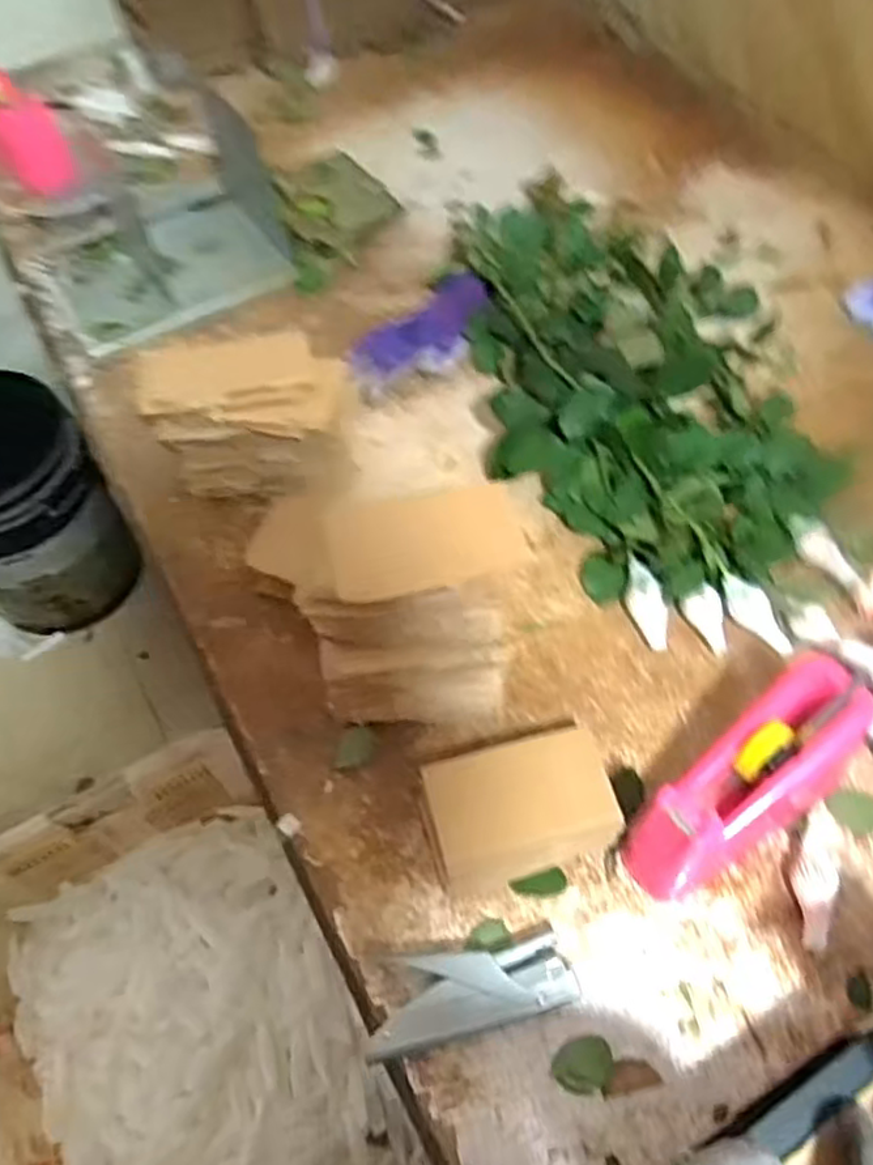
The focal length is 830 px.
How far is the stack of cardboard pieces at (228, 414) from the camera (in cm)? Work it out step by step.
Opposite edges: (133, 398), (349, 398)
Real size ~ 20.7 cm
Size in the image = 349 - 133 = 216 px
Distance from the camera = focal length * real size / size in the image = 830 * 20.7 / 216 = 79.5 cm
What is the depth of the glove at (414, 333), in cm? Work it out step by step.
Opposite edges: (358, 387), (488, 294)
Real size ~ 18.4 cm
Size in the image = sqrt((488 - 358)**2 + (387 - 294)**2) = 160 px
Distance from the camera = focal length * real size / size in the image = 830 * 18.4 / 160 = 95.4 cm
